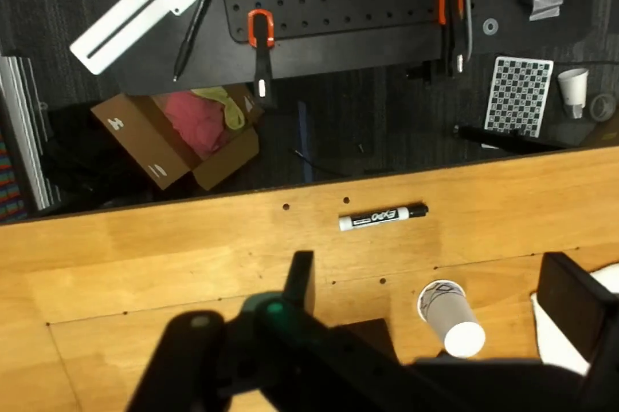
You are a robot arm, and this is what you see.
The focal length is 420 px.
**Which is the closer of the two, the white cup @ (442, 306) or the box @ (132, 116)?**
the white cup

**Could you tell me the width of the white cup @ (442, 306), in cm? Say it as you would aloud.**
six centimetres

**how long is the thing, the white cup @ (442, 306)
[cm] Say it as you would aloud.**
eleven centimetres

**How far is the white cup @ (442, 306) away from the box @ (132, 116), in cm? Say it as you would aloud.**
one hundred two centimetres

